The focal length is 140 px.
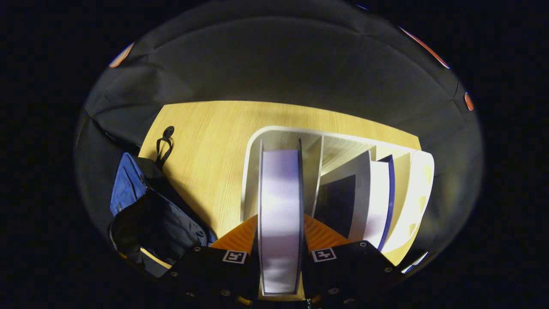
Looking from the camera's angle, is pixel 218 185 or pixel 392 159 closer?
pixel 392 159

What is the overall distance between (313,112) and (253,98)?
18.7cm

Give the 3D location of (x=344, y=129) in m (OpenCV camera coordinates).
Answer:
(0.209, -0.096, 0.367)

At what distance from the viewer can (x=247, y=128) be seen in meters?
0.358

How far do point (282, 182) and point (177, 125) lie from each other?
16.87 inches

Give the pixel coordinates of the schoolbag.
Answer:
(146, 214)

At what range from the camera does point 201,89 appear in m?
0.296

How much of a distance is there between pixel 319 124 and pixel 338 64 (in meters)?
0.215

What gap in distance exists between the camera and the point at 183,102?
0.371 meters

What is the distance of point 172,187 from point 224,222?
17.9 cm

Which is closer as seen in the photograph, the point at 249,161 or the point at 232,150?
the point at 249,161

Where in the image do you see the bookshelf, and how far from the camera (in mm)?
(274, 131), 160 mm

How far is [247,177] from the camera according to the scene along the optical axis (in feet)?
0.505

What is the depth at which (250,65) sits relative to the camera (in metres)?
0.217

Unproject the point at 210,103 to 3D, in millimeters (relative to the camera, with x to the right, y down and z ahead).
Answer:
(-207, -198, 375)

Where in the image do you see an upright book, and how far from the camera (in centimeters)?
(279,189), 11.2 centimeters

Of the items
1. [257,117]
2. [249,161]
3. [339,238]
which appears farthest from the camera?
[257,117]

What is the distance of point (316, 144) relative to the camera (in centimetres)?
18.2

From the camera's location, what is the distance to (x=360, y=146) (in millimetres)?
177

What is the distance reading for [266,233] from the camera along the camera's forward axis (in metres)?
0.095
